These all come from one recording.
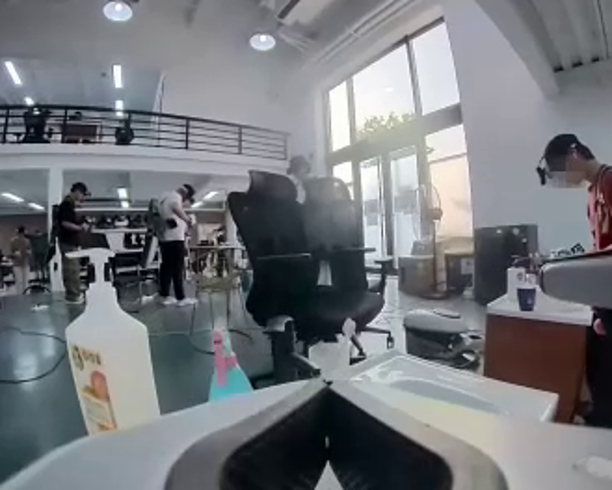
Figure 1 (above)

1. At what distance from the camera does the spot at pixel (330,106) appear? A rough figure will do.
5.9 meters
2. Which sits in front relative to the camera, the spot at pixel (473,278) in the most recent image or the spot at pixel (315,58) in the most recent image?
the spot at pixel (473,278) in the most recent image
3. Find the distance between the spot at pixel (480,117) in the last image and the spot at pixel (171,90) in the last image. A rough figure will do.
5.7 meters
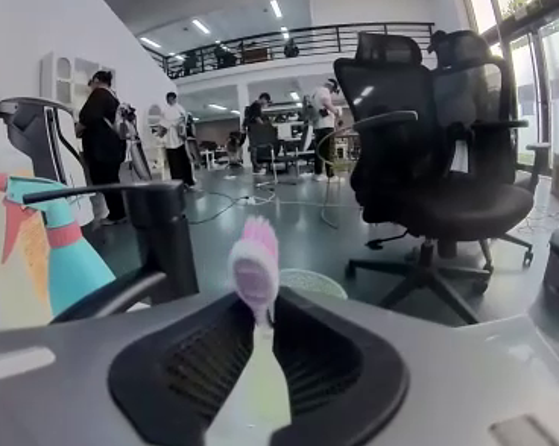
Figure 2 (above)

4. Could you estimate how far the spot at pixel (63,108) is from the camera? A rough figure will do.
0.9 meters
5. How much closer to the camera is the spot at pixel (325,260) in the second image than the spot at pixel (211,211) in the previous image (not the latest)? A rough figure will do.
4.7 meters
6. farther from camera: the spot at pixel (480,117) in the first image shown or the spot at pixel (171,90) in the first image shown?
the spot at pixel (171,90) in the first image shown
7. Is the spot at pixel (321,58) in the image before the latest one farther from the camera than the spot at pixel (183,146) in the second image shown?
yes
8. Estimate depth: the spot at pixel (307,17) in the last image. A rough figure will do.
4.8 meters
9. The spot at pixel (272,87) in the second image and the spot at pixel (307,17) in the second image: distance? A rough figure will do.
2.4 meters
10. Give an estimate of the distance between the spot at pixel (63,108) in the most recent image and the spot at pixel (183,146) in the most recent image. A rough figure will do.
2.3 meters
